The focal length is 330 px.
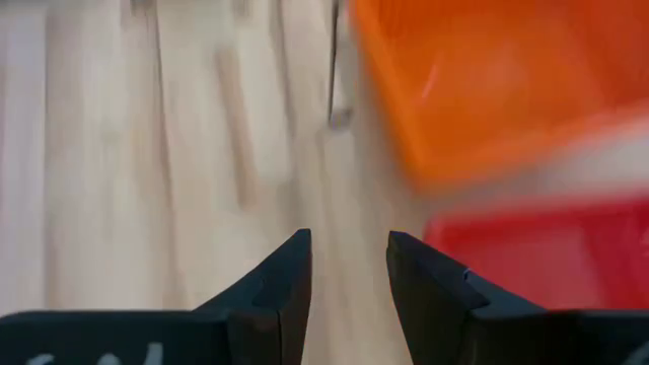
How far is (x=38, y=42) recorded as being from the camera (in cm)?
40.5

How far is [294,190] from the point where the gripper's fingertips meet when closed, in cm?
25.5

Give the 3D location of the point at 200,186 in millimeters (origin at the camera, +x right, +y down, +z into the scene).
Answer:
(-134, 2, 362)

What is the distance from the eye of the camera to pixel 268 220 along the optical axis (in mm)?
353

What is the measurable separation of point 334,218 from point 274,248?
0.07m

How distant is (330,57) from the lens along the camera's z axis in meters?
0.40

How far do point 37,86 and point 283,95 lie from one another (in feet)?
0.98

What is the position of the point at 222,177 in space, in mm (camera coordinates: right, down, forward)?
(-110, -7, 364)

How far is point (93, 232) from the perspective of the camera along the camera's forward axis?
34.9 centimetres

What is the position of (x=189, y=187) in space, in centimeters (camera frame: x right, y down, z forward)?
(-14.6, 0.3, 36.1)

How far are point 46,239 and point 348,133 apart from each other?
1.143 feet

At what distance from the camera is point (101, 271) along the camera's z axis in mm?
340

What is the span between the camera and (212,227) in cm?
35.1

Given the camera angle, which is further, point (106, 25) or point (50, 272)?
point (106, 25)

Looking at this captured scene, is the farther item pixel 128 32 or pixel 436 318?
pixel 128 32

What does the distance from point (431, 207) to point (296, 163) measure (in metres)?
0.15

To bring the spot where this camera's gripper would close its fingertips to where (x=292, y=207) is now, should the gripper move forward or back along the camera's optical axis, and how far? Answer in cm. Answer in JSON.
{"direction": "forward", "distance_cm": 24.7}

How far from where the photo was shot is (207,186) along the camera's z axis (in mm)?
362

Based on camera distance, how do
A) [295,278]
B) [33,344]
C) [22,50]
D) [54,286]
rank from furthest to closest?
[22,50]
[54,286]
[295,278]
[33,344]

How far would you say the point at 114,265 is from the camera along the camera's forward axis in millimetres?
341

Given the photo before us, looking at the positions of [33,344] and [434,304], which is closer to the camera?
[33,344]

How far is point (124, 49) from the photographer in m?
0.40

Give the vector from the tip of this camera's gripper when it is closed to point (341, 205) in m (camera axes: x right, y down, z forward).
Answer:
(0.011, 0.005, 0.248)

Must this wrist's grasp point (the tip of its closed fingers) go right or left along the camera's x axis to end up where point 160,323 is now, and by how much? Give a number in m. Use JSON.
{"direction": "left", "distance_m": 0.027}

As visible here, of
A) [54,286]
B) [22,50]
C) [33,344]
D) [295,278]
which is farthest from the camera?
[22,50]

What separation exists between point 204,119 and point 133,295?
8.04 inches

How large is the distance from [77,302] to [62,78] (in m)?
0.27
